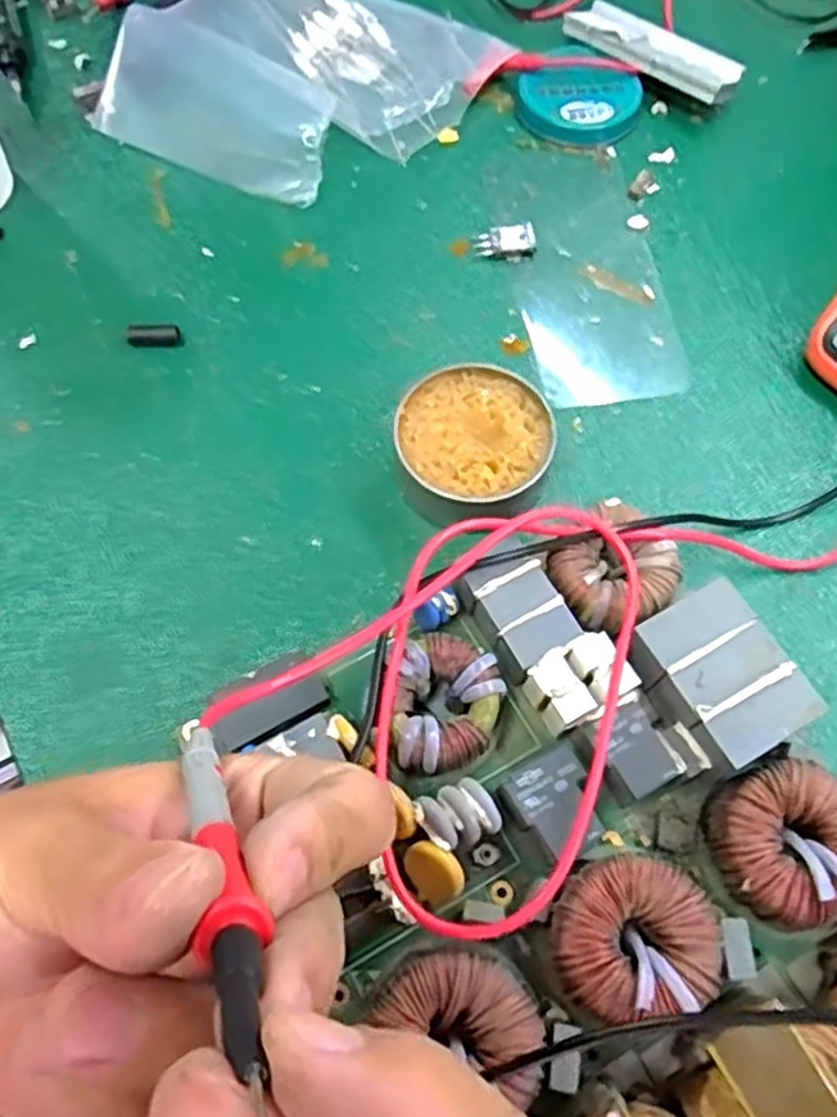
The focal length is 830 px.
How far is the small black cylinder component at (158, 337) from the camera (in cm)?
37.5
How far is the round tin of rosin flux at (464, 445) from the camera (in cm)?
34.1
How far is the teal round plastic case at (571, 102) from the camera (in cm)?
43.4
